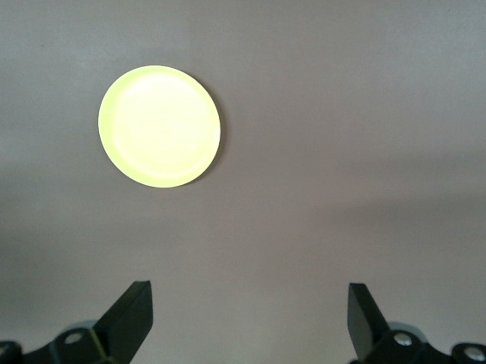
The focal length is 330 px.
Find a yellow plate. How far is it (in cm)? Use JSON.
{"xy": [158, 119], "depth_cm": 51.8}
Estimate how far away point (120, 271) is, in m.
0.574
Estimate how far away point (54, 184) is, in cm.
54.2
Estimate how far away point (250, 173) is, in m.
0.539
